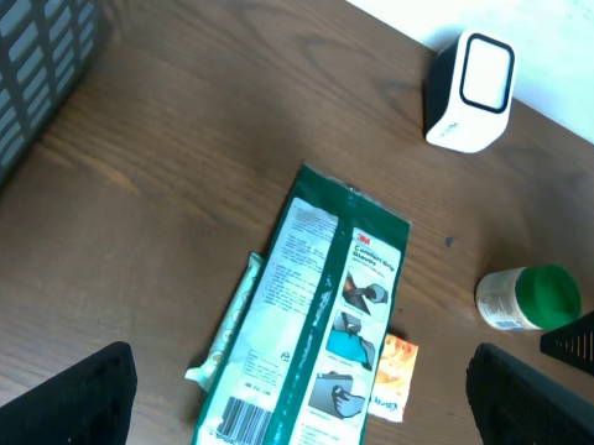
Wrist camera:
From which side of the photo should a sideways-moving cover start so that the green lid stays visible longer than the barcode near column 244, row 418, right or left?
left
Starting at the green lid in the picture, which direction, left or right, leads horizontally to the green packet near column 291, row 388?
left
